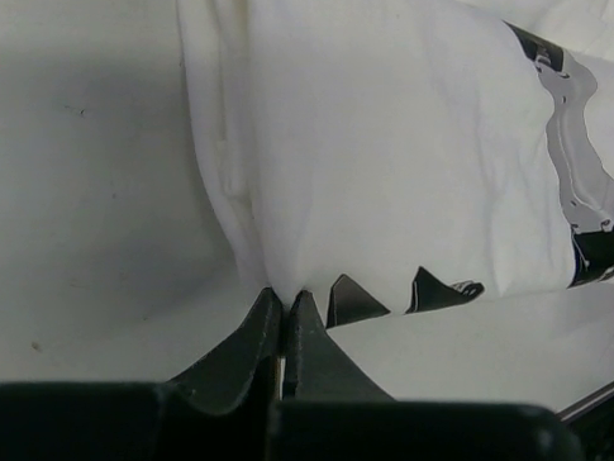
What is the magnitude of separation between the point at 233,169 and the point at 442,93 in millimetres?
84

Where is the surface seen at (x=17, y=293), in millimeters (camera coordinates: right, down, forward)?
(-89, 19, 152)

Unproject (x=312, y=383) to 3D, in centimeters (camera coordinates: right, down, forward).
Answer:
(0.1, 2.5, 8.0)

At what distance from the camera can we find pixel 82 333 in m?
0.166

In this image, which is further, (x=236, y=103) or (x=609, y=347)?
(x=609, y=347)

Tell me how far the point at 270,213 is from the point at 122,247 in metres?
0.056

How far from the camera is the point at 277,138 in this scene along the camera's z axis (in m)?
0.147

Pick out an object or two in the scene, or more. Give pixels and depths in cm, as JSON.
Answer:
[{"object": "white t-shirt", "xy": [414, 151], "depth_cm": 17.8}]

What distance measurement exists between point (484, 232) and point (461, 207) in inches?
0.68

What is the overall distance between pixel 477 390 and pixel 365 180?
8.71 inches

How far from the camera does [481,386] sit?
1.063 feet

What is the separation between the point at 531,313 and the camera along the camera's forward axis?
335mm

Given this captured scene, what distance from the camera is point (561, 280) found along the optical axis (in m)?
0.232

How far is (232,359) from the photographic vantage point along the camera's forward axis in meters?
0.091

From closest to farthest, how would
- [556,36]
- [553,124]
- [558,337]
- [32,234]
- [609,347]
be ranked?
[32,234] < [553,124] < [556,36] < [558,337] < [609,347]

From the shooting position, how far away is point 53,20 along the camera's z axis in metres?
0.139

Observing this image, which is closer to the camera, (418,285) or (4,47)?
(4,47)

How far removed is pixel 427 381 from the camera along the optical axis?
28.7cm
